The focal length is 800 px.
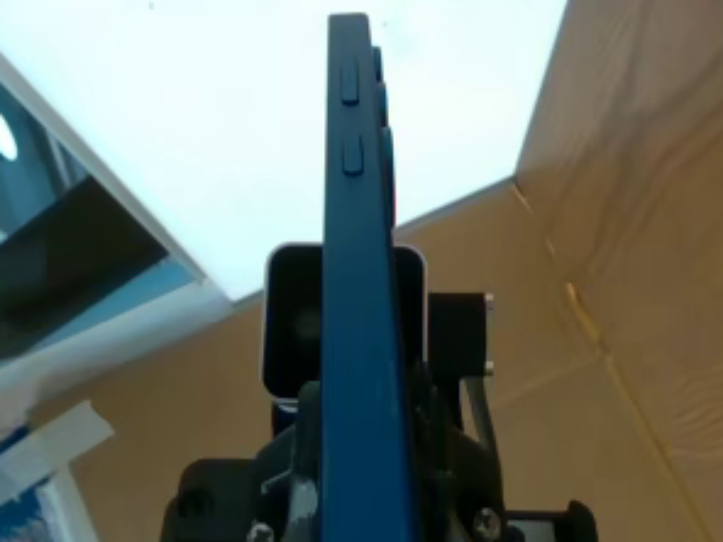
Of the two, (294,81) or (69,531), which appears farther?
(69,531)

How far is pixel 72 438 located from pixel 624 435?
0.593 meters

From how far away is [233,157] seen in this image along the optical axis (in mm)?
603

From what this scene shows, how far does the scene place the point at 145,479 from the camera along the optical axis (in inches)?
33.17

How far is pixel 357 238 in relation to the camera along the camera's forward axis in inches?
4.11

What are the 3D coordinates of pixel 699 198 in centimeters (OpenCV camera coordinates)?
(22.2, -4.7, 52.3)

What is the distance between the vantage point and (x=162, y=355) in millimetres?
877

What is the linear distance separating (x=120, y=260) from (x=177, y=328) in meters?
0.129

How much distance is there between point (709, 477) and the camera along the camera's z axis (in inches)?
28.13

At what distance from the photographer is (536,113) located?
2.427 ft

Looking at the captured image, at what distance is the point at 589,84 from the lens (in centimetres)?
60.5

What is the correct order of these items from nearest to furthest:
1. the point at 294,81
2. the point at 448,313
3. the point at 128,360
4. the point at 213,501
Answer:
1. the point at 213,501
2. the point at 448,313
3. the point at 294,81
4. the point at 128,360

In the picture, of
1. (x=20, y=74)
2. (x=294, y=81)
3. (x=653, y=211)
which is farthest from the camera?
(x=653, y=211)

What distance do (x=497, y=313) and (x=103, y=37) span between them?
0.557 metres

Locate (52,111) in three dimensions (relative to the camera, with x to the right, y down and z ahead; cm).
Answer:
(-18.5, -9.6, 47.4)

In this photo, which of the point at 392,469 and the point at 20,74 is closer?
the point at 392,469

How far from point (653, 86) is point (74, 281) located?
1.851 ft

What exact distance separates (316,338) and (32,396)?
2.545 ft

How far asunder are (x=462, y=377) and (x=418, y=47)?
40.7 cm

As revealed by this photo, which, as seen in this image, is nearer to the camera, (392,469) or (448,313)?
(392,469)

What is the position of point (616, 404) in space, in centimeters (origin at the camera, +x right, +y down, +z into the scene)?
(27.0, 14.1, 83.8)

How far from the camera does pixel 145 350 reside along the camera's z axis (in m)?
0.880

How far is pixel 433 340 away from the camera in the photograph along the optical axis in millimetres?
199
